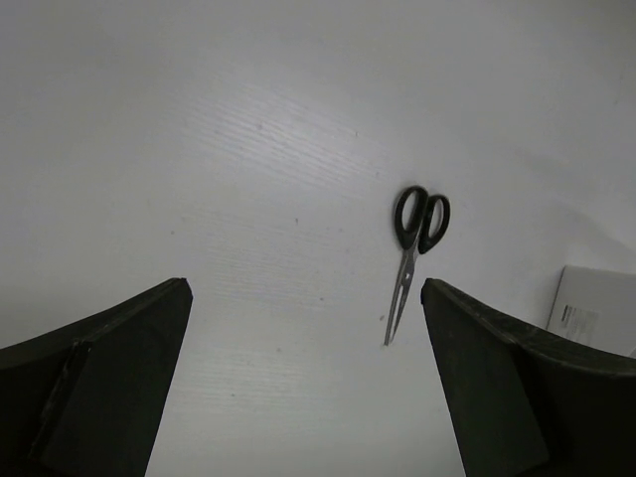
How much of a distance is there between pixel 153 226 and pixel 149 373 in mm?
177

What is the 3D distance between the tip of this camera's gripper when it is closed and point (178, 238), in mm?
163

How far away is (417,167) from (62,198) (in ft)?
0.94

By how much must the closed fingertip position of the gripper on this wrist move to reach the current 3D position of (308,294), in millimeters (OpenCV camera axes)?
(-5, 27, 182)

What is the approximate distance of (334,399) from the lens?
0.36 meters

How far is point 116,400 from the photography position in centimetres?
9.7

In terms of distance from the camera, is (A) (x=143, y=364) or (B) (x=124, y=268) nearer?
(A) (x=143, y=364)

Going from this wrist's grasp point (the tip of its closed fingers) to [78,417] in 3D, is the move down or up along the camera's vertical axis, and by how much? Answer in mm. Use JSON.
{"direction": "down", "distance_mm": 21}

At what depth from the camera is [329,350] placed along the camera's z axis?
1.142 feet

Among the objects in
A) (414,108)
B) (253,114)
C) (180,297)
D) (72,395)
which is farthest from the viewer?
(414,108)

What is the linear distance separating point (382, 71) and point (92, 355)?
325 mm

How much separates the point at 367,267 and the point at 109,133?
228 millimetres

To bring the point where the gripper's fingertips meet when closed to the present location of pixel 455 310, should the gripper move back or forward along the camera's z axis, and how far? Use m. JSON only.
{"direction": "back", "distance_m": 0.034}

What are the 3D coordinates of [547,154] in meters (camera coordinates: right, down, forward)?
(0.265, -0.105, 0.452)

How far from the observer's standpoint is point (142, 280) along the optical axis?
0.27 m

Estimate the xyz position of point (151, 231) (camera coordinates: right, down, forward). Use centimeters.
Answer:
(-11.8, -0.9, 27.0)

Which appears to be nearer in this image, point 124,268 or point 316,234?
point 124,268

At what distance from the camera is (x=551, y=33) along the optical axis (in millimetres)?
431

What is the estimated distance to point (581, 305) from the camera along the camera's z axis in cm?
48.5

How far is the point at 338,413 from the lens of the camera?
36.1 centimetres

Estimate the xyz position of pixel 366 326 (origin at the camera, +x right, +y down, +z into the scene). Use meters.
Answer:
(0.042, 0.077, 0.363)

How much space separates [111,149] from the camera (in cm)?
25.3

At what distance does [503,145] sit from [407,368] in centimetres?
25.7

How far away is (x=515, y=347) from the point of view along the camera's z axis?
0.268 ft

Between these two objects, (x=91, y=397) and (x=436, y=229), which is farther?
(x=436, y=229)

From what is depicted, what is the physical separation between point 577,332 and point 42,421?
1.831 ft

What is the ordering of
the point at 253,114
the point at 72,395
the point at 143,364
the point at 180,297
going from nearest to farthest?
the point at 72,395 < the point at 143,364 < the point at 180,297 < the point at 253,114
